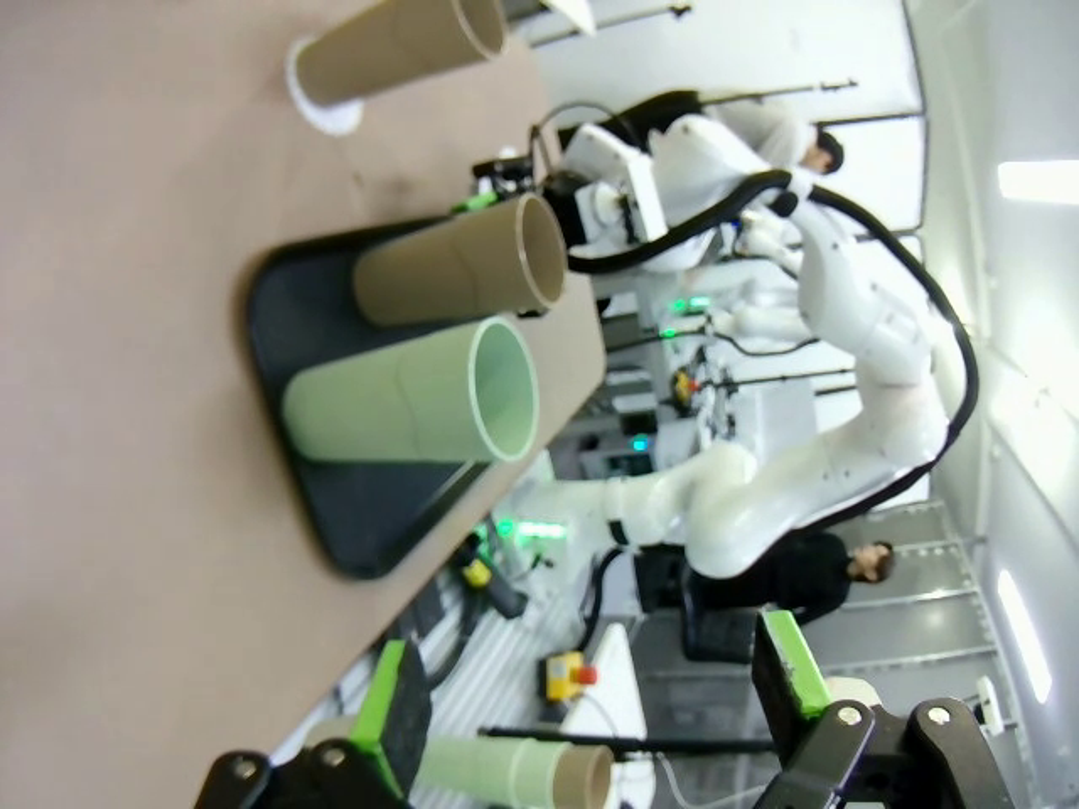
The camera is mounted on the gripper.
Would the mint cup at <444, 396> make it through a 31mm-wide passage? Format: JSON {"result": false}
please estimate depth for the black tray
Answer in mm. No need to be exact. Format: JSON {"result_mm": 482}
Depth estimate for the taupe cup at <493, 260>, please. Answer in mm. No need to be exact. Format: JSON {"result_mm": 413}
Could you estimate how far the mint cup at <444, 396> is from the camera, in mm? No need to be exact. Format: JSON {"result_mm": 332}
